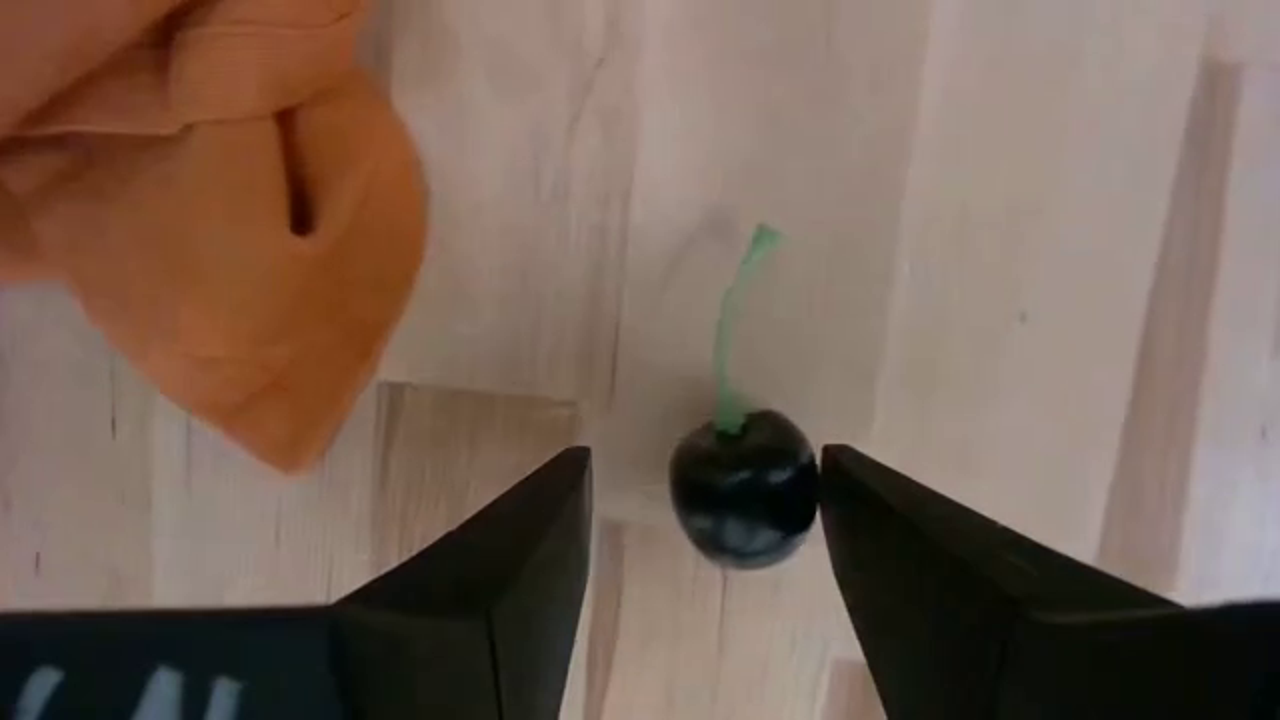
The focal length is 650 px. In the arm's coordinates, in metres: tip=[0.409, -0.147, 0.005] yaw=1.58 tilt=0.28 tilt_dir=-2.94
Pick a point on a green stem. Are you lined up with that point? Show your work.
Green stem: at (731, 409)
Going straight down, the gripper lands at: (715, 470)
Offset right in the image ≈ 0.003 m
Offset up in the image ≈ 0.009 m
Image right, in the arm's axes = (cos(yaw), sin(yaw)) = (cos(1.58), sin(1.58)) = (-0.009, 1.000)
Image up, in the arm's axes = (-sin(yaw), cos(yaw)) = (-1.000, -0.009)
Move = offset right × image right + offset up × image up = 0.003 × (-0.009, 1.000) + 0.009 × (-1.000, -0.009) = (-0.009, 0.003) m
Goal = tip + move = (0.409, -0.147) + (-0.009, 0.003) = (0.400, -0.144) m
Distance to move = √((-0.009)² + 0.003²) = 0.009 m
Lined up (within 0.02 m)? 0.009 < 0.02, so yes
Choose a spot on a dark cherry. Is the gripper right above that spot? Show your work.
Dark cherry: at (745, 473)
Going straight down, the gripper lands at: (715, 470)
Offset right in the image ≈ 0.004 m
Offset up in the image ≈ 0.002 m
Image right, in the arm's axes = (cos(yaw), sin(yaw)) = (cos(1.58), sin(1.58)) = (-0.009, 1.000)
Image up, in the arm's axes = (-sin(yaw), cos(yaw)) = (-1.000, -0.009)
Move = offset right × image right + offset up × image up = 0.004 × (-0.009, 1.000) + 0.002 × (-1.000, -0.009) = (-0.002, 0.004) m
Goal = tip + move = (0.409, -0.147) + (-0.002, 0.004) = (0.407, -0.143) m
Distance to move = √((-0.002)² + 0.004²) = 0.004 m
Lined up (within 0.02 m)? 0.004 < 0.02, so yes
